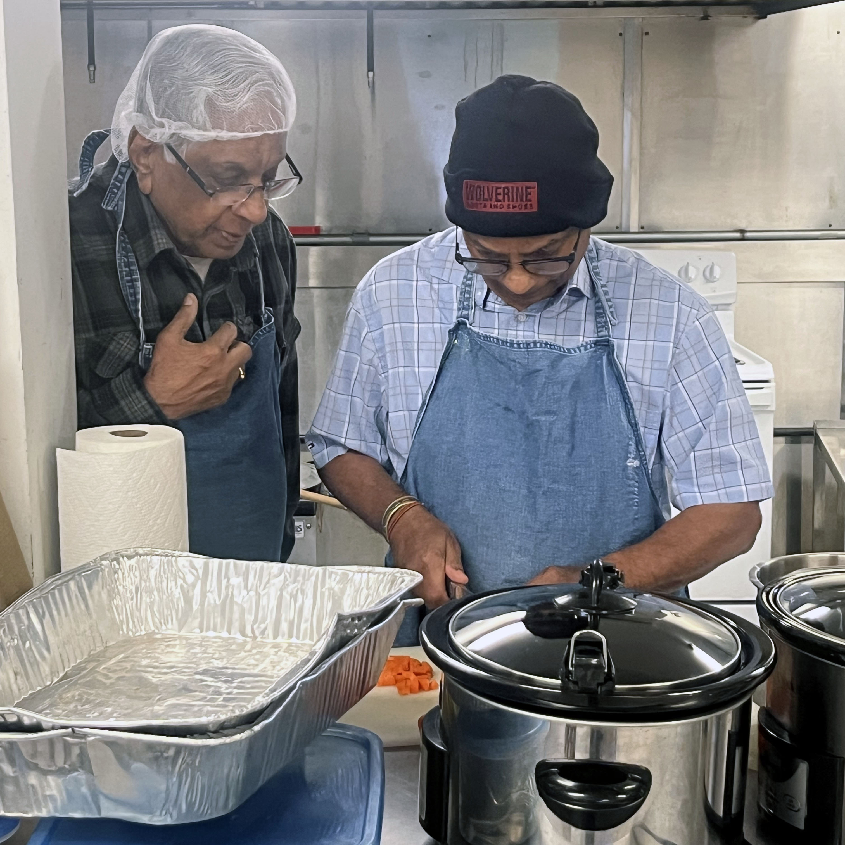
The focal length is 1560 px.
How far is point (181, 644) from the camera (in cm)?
164.9
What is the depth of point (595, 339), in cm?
218.1
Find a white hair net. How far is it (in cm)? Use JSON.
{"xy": [203, 90], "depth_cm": 206.3}
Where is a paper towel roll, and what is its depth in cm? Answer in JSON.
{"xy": [121, 491], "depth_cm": 172.5}
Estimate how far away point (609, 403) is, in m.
2.16
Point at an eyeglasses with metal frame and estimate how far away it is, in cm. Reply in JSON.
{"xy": [242, 189], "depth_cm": 209.9}
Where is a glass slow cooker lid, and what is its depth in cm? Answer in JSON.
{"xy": [593, 637], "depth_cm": 134.8}
